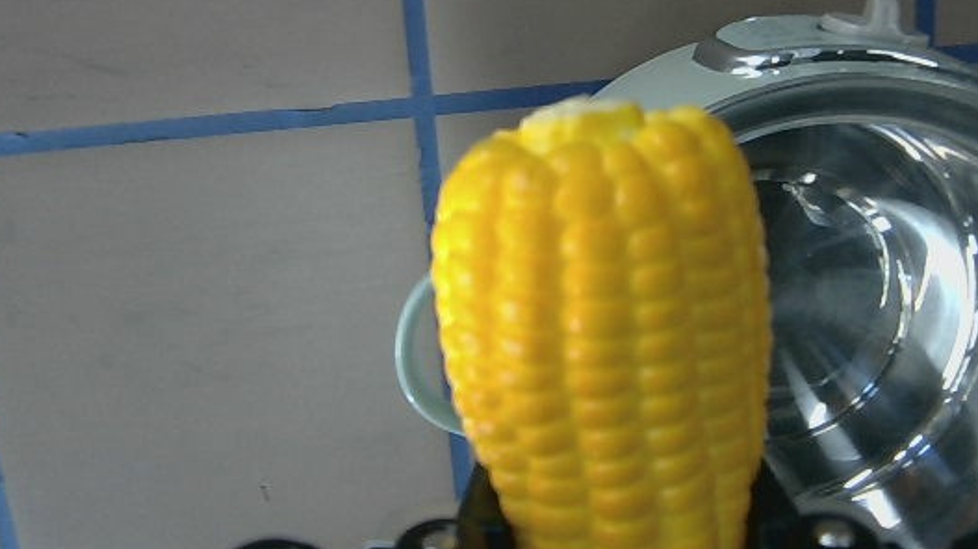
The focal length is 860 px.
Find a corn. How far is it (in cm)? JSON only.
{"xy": [604, 312], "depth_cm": 10.9}
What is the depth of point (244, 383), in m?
0.41
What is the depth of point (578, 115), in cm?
11.9
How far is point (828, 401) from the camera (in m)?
0.37
